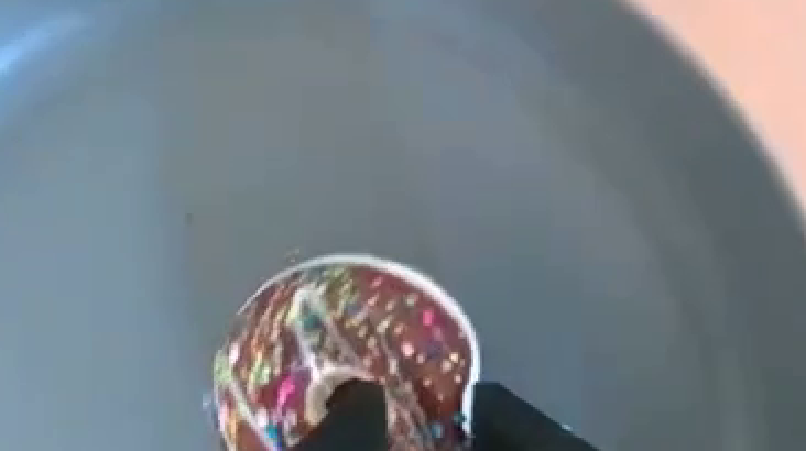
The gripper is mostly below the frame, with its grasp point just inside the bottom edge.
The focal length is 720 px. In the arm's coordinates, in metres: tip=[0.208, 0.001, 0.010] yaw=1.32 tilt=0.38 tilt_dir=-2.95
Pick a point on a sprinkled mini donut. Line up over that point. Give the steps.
Sprinkled mini donut: pixel (349, 317)
Going straight down, the gripper lands at: (439, 427)
Error right in the image ≈ -0.014 m
Error up in the image ≈ 0.017 m
Image right, in the arm's axes = (cos(yaw), sin(yaw)) = (cos(1.32), sin(1.32)) = (0.248, 0.969)
Image up, in the arm's axes = (-sin(yaw), cos(yaw)) = (-0.969, 0.248)
Move = error right * image right + error up * image up = -0.014 * (0.248, 0.969) + 0.017 * (-0.969, 0.248) = (-0.020, -0.009) m
New position = tip + move = (0.208, 0.001) + (-0.020, -0.009) = (0.188, -0.008) m
Distance to move = sqrt((-0.020)^2 + (-0.009)^2) = 0.022 m
Already lined up (within 0.02 m)? 0.022 >= 0.02, so no
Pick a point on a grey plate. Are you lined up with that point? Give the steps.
Grey plate: pixel (177, 95)
Going straight down, the gripper lands at: (439, 427)
Error right in the image ≈ -0.049 m
Error up in the image ≈ 0.057 m
Image right, in the arm's axes = (cos(yaw), sin(yaw)) = (cos(1.32), sin(1.32)) = (0.248, 0.969)
Image up, in the arm's axes = (-sin(yaw), cos(yaw)) = (-0.969, 0.248)
Move = error right * image right + error up * image up = -0.049 * (0.248, 0.969) + 0.057 * (-0.969, 0.248) = (-0.067, -0.033) m
New position = tip + move = (0.208, 0.001) + (-0.067, -0.033) = (0.141, -0.032) m
Distance to move = sqrt((-0.067)^2 + (-0.033)^2) = 0.075 m
Lined up (within 0.02 m)? 0.075 >= 0.02, so no
